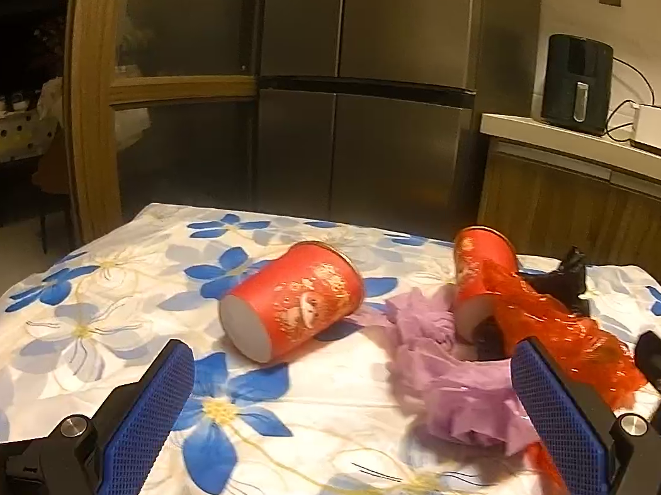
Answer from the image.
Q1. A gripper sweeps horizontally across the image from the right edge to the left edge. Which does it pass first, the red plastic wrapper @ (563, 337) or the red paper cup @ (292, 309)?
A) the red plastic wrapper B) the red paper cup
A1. A

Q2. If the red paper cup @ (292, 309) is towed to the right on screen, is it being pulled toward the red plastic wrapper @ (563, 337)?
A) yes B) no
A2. A

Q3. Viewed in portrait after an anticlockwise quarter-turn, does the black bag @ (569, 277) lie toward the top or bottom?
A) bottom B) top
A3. B

